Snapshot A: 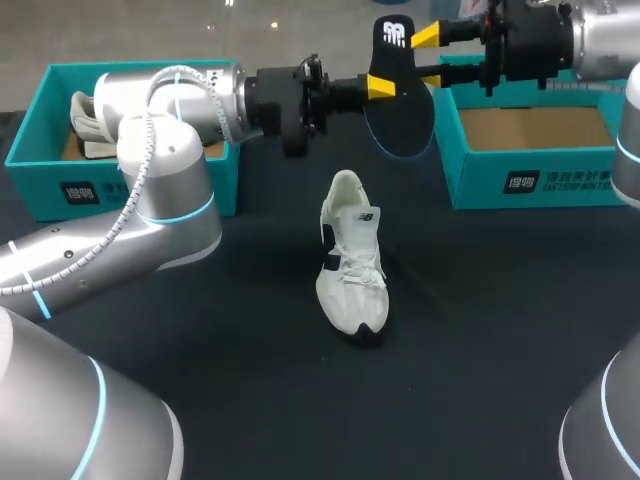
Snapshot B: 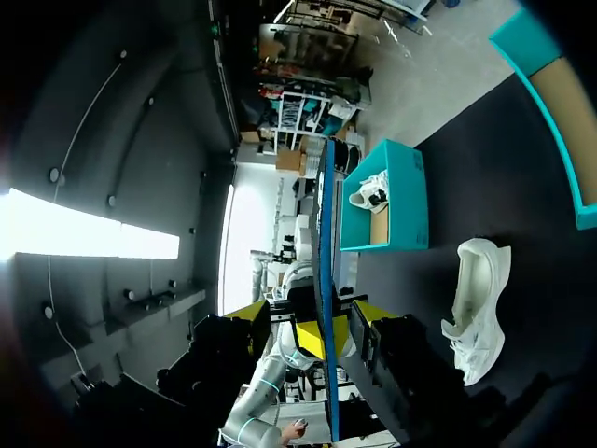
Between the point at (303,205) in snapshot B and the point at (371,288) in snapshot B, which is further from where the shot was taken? The point at (303,205) in snapshot B.
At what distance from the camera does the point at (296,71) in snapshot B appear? 2.42m.
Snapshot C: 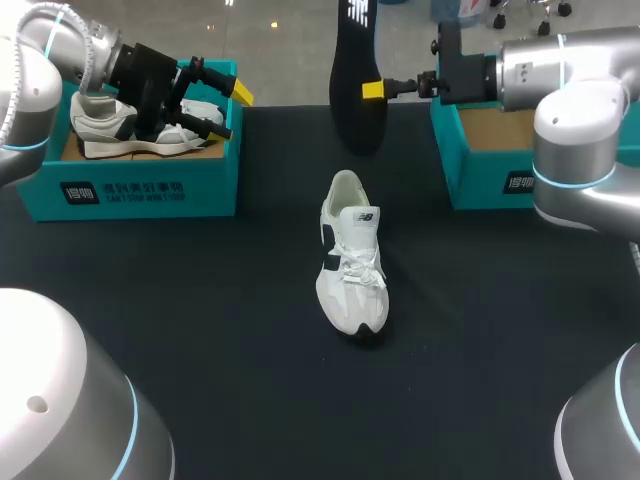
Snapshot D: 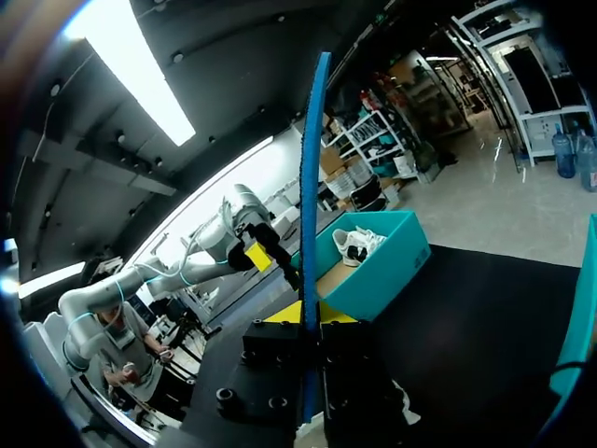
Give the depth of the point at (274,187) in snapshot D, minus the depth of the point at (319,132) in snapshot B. 0.72m.
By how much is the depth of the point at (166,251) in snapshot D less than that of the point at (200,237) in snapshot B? 0.60m.
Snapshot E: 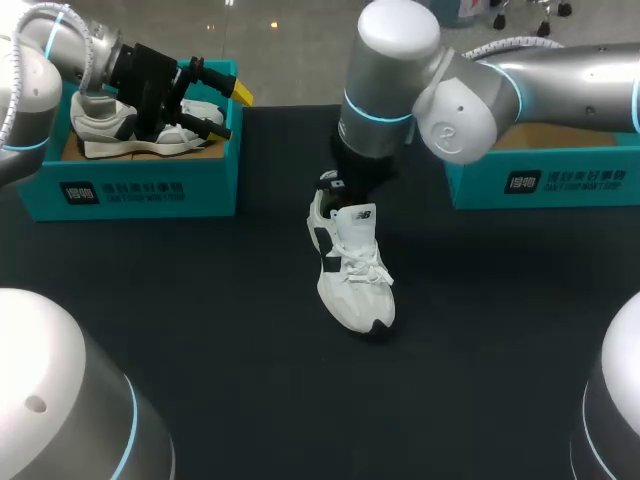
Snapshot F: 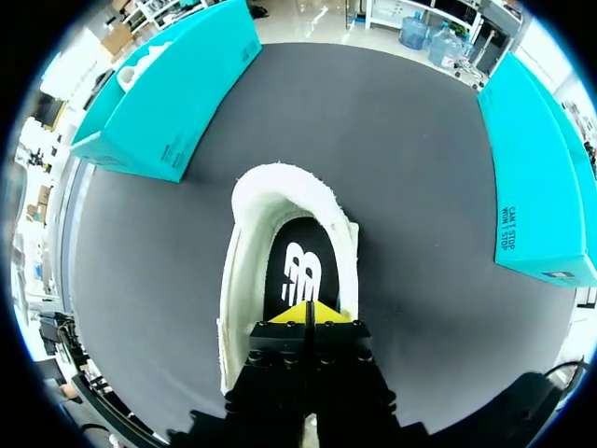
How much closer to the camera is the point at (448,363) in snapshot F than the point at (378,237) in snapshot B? 0.60m.
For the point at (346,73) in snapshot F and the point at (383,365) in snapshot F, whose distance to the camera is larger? The point at (346,73) in snapshot F.
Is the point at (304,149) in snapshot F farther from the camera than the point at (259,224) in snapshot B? Nope.
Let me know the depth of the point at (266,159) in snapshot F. 0.20m.
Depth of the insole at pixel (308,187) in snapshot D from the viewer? 0.08m.
